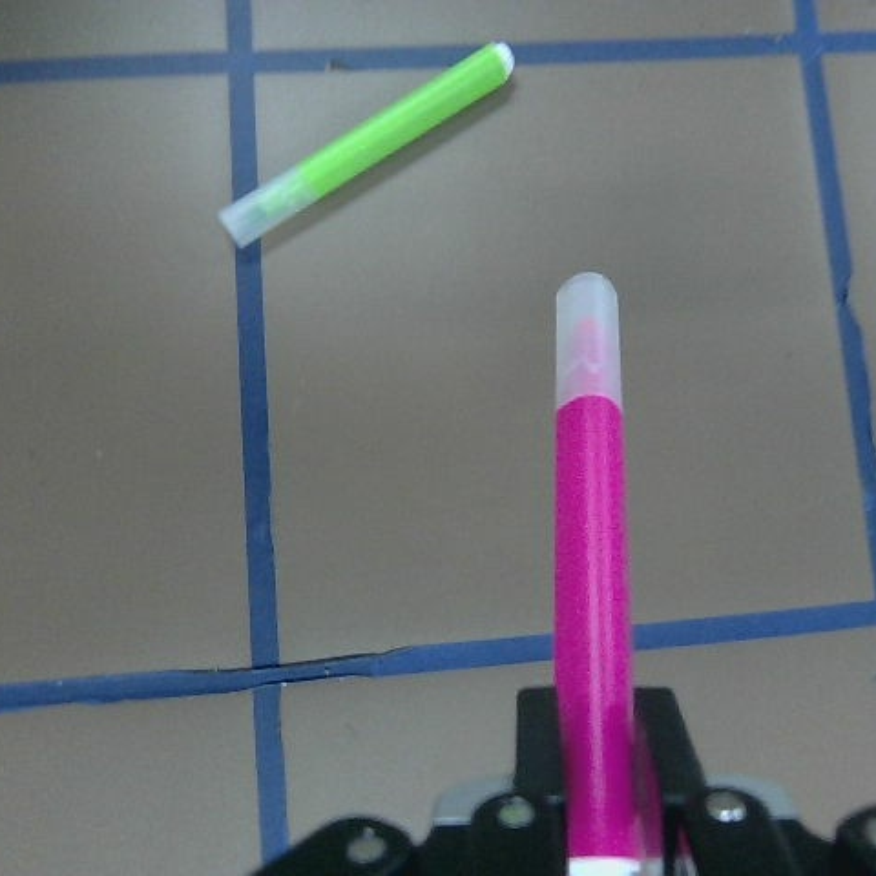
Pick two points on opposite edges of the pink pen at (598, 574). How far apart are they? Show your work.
Physical size ≈ 1.4 cm
Edges: (556, 577), (627, 573)
Size in the image = √((627 − 556)² + (577 − 573)²) = 71 px
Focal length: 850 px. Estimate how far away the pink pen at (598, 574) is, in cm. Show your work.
Distance from the camera = focal length × physical size / size in the image = 850 × 1.4 / 71 = 16.8 cm
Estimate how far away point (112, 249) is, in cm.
33.0
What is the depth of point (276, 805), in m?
0.301
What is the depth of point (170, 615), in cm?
31.0
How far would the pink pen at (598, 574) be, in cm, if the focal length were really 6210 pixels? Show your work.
Distance from the camera = focal length × physical size / size in the image = 6210 × 1.4 / 71 = 122.5 cm
